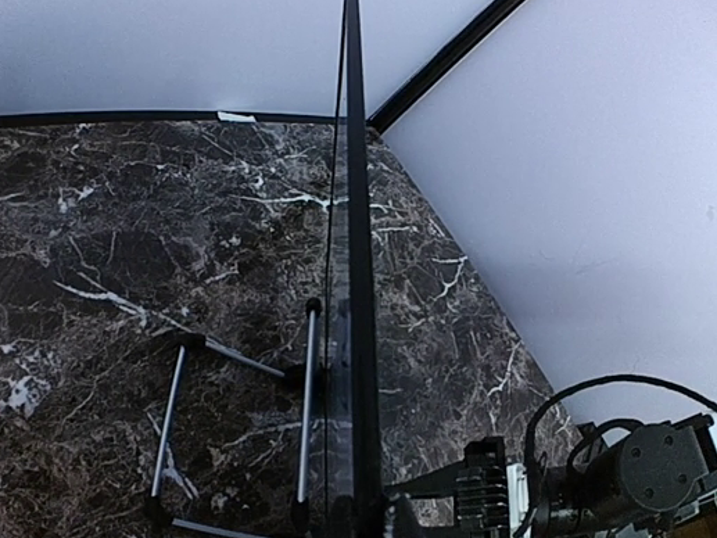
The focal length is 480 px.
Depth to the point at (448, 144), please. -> Approximately 34.6 inches.
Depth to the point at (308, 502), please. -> Approximately 14.1 inches.
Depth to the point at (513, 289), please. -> Approximately 33.8 inches.
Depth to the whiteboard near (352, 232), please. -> Approximately 4.9 inches.
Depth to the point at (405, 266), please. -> Approximately 26.1 inches.
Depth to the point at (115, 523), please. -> Approximately 10.0 inches.
